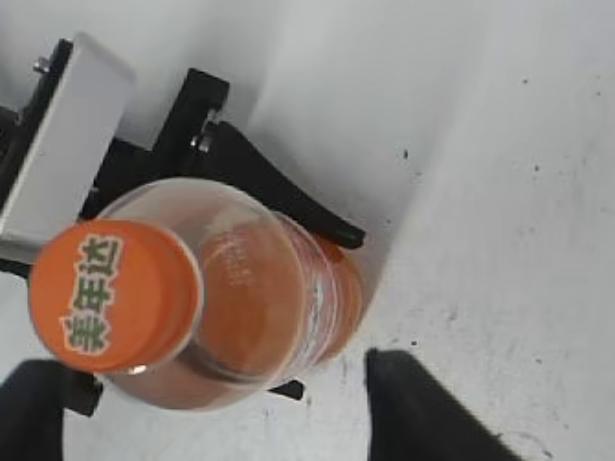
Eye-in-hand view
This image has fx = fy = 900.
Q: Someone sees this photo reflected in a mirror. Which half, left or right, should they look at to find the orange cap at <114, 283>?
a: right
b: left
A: a: right
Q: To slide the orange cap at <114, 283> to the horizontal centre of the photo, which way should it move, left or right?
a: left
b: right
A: b: right
